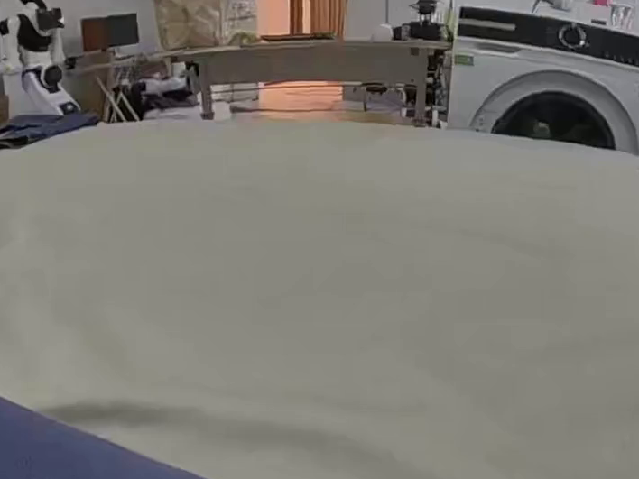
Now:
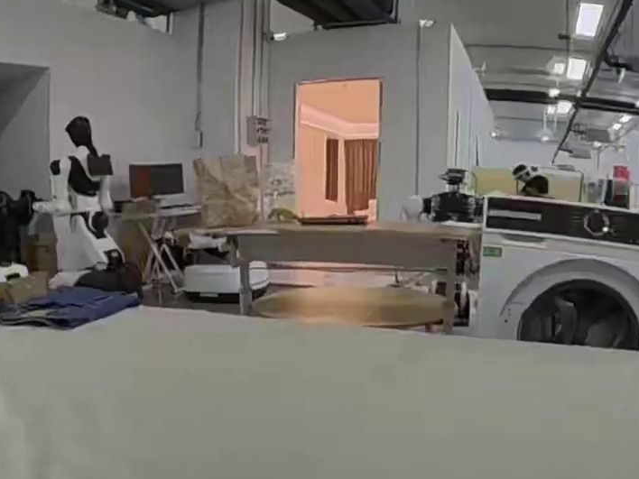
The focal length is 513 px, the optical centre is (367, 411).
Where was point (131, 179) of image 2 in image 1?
[83, 33]
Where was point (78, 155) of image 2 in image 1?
[27, 12]
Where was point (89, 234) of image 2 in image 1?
[42, 89]
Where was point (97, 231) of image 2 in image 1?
[51, 85]
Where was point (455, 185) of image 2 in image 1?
[426, 14]
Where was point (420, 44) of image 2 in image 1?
out of view
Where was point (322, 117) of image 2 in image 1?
out of view
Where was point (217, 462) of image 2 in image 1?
[179, 195]
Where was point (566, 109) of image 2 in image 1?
out of view
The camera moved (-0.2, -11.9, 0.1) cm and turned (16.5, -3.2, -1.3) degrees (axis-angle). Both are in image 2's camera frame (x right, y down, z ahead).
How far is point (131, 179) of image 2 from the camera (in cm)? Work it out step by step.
In image 1: (83, 33)
Lens distortion: too large to triangulate
Depth by eye ≈ 460.0 cm
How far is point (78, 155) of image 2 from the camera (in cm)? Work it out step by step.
In image 1: (27, 12)
Lens distortion: too large to triangulate
Depth by eye ≈ 309.6 cm
